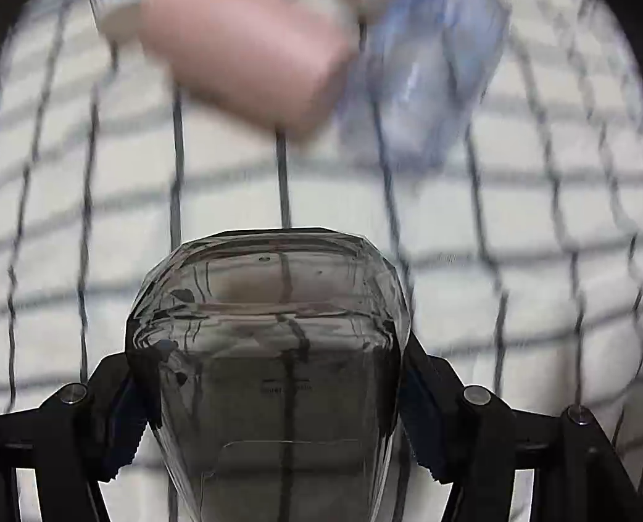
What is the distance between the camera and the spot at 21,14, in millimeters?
~237 mm
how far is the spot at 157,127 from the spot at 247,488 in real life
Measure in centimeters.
~21.1 cm
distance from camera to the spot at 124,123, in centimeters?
~21.3 cm
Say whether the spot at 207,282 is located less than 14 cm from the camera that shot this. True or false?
True
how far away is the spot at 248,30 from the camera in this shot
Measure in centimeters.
~16.5 cm
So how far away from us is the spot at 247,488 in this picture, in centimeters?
~9.0 cm
